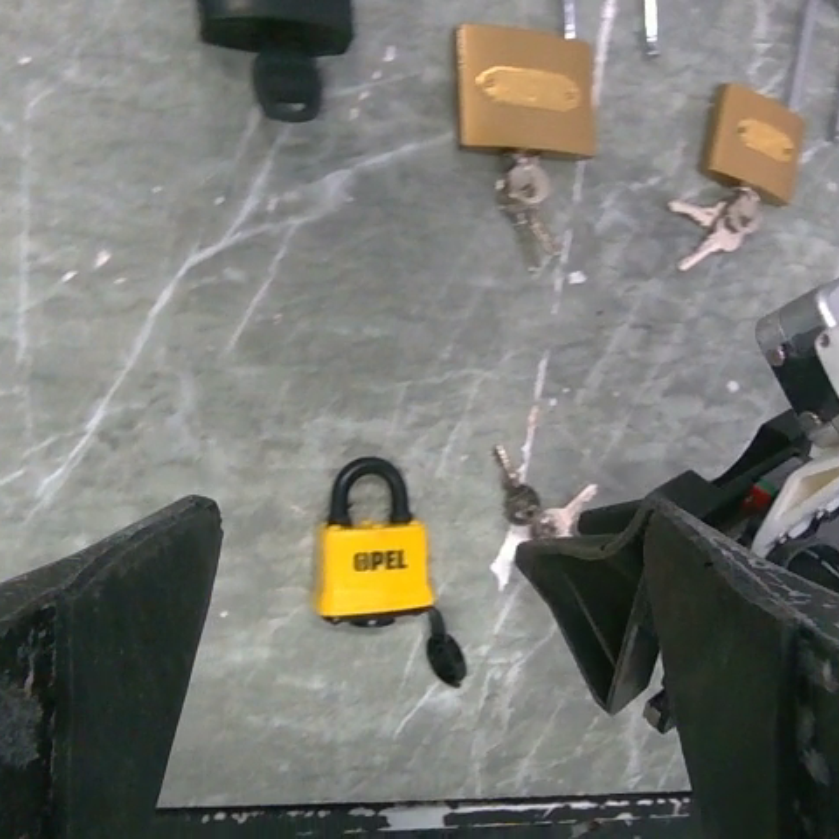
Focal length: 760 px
Depth-wise, along the approach, the black shackle located at column 367, row 467 lies in front of the fingers by 10.3 cm.
Weighing the key located at column 521, row 499 against the yellow padlock located at column 373, row 586, the one closer to the hand is the yellow padlock.
Measured at the fingertips, my distance to the black padlock located at column 285, row 91 is 20.4 cm.
To line the gripper up with the black shackle located at column 367, row 467, it needs to move 3.4 cm to the left.
